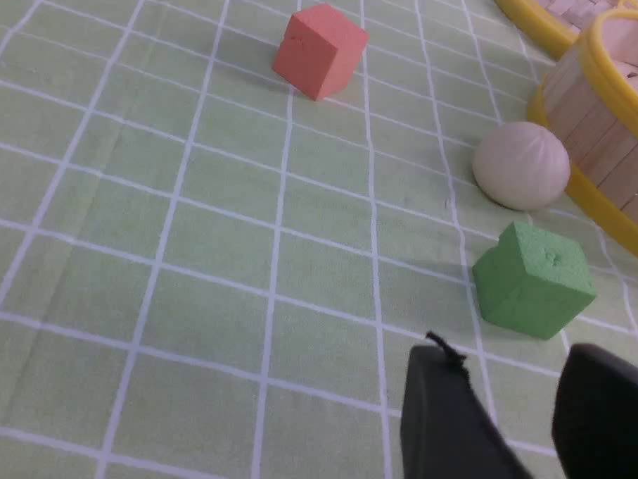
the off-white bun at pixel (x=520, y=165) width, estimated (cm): 5
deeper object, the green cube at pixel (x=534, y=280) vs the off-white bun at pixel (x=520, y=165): off-white bun
